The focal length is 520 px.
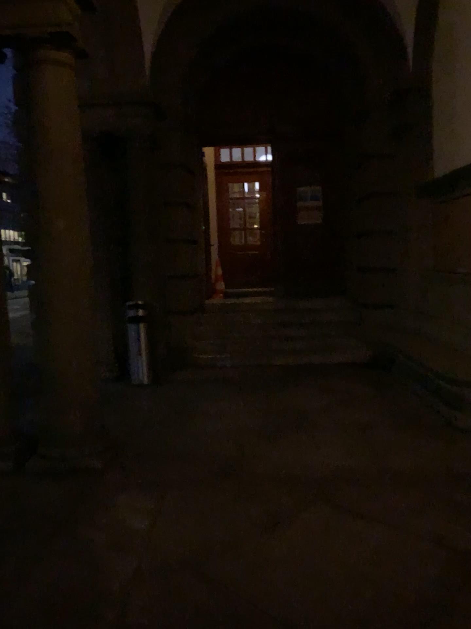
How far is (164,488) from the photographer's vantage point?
11.2ft

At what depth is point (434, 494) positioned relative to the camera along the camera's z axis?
10.5 feet

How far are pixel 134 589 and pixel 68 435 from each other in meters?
1.73

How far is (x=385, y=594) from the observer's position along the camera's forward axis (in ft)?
7.48

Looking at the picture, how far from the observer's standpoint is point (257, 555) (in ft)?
8.61

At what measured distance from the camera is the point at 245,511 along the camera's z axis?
309 centimetres

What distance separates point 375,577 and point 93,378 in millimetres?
2474

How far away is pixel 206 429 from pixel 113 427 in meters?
0.85

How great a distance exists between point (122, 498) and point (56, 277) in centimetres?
159

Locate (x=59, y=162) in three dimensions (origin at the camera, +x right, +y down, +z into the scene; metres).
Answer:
(-1.23, -1.02, 3.69)

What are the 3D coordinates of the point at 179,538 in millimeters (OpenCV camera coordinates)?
(-298, 1236, 2816)

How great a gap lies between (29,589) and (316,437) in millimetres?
2449

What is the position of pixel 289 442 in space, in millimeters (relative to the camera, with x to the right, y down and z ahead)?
(437, 1069, 4168)

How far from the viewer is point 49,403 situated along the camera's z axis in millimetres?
3896

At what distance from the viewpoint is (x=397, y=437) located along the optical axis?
4.14 metres

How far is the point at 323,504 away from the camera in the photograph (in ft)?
10.3

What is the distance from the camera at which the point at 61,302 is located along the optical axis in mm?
3756
